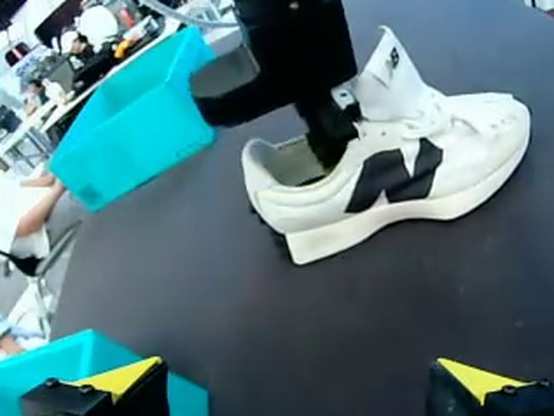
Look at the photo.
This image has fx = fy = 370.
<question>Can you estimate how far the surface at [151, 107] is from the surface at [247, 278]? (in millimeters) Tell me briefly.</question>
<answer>It's about 332 mm.</answer>
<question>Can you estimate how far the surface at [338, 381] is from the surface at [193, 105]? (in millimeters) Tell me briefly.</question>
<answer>It's about 484 mm.</answer>
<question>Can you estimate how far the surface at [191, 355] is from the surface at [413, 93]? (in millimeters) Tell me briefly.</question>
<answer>It's about 325 mm.</answer>
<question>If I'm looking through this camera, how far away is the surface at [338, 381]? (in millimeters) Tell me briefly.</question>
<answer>Somewhere near 270 mm.</answer>
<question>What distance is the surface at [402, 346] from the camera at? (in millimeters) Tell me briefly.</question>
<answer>Estimated at 265 mm.</answer>
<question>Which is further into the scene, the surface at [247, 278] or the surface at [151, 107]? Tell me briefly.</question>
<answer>Farther: the surface at [151, 107]</answer>
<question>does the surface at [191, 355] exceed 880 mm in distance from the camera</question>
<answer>No</answer>
